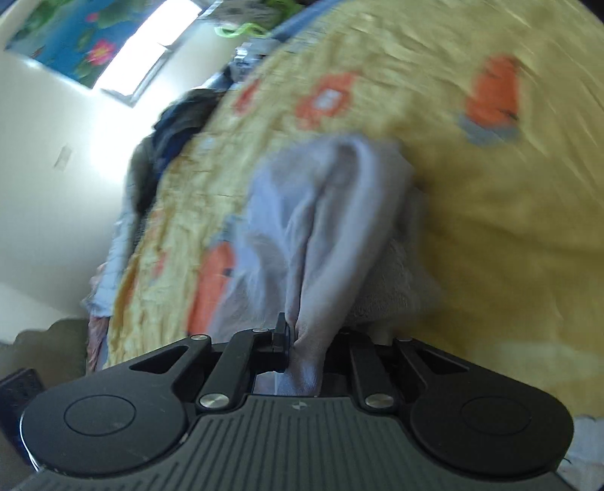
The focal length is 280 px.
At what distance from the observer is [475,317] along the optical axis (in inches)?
4.68

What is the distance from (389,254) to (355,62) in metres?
0.291

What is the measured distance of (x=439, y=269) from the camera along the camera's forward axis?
14.3 cm

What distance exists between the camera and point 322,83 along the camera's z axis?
31.8cm

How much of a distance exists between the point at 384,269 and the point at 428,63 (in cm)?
21.8

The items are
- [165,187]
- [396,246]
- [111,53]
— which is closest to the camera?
[396,246]

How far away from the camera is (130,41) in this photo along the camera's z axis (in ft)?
4.653

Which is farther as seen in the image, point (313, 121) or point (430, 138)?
point (313, 121)

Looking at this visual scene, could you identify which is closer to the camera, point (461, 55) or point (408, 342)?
point (408, 342)

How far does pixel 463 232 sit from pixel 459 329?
5.4cm

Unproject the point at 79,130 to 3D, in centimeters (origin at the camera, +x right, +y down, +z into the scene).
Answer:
(-163.6, -92.7, 147.7)

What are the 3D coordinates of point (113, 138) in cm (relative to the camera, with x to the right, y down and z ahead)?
(-139.4, -87.6, 166.1)

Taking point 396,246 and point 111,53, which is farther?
point 111,53

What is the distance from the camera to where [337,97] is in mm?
281

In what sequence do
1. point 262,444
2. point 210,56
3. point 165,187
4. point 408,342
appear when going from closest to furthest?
point 262,444 < point 408,342 < point 165,187 < point 210,56

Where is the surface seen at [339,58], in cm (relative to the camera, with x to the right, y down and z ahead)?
(5.8, -26.9, 31.8)

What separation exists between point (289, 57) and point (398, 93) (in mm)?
379

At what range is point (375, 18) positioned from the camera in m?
0.296

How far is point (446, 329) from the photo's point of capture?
0.420 ft

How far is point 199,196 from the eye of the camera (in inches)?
18.90

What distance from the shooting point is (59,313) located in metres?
1.740

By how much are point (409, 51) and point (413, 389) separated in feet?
1.001

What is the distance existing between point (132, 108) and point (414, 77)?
2.208m
